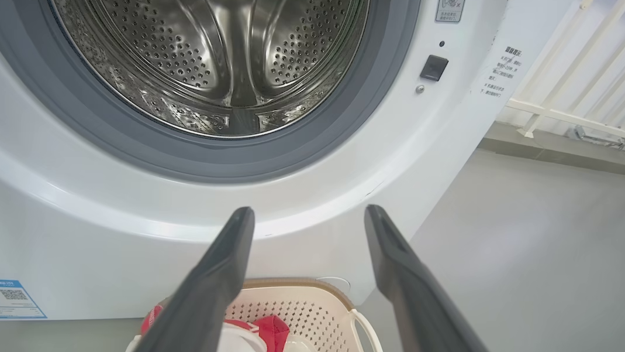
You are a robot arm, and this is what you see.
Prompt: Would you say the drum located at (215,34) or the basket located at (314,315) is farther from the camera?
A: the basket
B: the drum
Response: B: the drum

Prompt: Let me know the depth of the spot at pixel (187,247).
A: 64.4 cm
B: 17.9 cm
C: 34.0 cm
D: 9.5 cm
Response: C: 34.0 cm

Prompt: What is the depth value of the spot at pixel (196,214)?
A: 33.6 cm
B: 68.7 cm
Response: A: 33.6 cm

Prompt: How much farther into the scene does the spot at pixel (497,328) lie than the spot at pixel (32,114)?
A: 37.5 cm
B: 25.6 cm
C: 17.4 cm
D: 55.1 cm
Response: A: 37.5 cm

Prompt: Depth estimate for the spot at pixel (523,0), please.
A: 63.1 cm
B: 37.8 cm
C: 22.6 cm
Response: C: 22.6 cm

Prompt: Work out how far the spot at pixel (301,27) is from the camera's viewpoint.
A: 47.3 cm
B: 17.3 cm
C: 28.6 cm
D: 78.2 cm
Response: A: 47.3 cm

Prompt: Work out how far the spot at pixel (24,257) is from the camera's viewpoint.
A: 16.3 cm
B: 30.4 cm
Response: B: 30.4 cm

